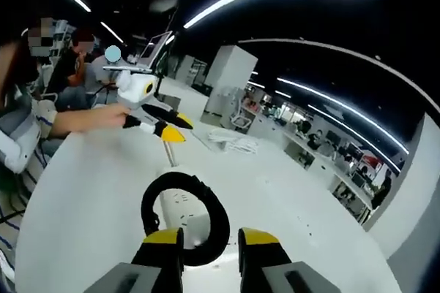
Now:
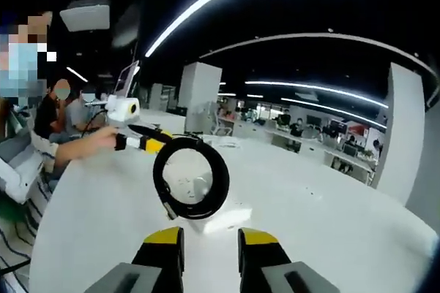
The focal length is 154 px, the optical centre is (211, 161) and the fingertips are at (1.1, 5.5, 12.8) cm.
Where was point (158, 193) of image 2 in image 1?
[144, 228]
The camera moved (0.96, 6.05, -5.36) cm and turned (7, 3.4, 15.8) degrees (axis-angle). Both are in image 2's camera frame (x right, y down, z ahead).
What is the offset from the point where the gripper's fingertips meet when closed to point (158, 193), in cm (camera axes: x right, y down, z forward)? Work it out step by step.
In image 1: (144, 228)
Lens distortion: too large to triangulate
Estimated depth ≈ 18.3 cm
Right of the camera ≈ -6.7 cm
Down from the camera ≈ 4.1 cm
From the fingertips = (right, down, depth) - fingertips = (-6.7, 4.1, 18.3) - (1.1, 5.5, 12.8) = (-7.8, -1.4, 5.5) cm
Between the fingers? no
